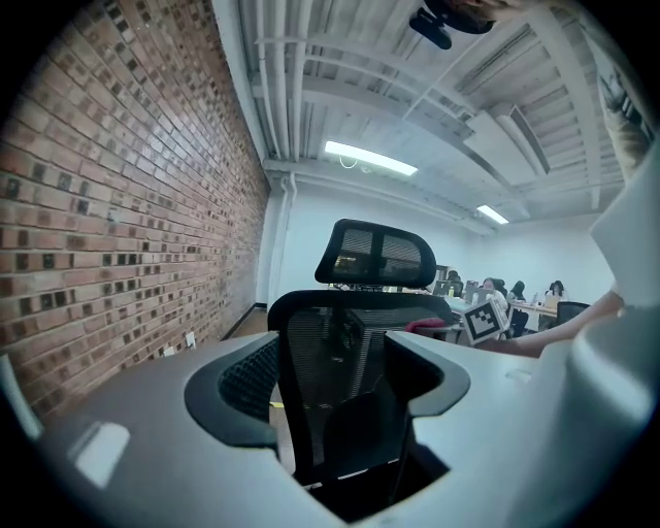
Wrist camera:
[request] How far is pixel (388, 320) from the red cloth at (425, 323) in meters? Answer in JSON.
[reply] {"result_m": 0.10}
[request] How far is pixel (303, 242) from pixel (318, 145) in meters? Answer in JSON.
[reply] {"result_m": 1.70}
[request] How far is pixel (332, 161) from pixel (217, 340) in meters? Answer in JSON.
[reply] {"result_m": 3.22}
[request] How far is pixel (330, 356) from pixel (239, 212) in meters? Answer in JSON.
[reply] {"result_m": 1.87}
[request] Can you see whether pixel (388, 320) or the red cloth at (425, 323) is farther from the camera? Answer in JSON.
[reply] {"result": "pixel (388, 320)"}
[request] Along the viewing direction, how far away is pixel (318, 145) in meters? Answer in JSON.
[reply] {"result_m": 2.26}
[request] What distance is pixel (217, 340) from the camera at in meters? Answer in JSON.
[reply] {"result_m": 1.27}
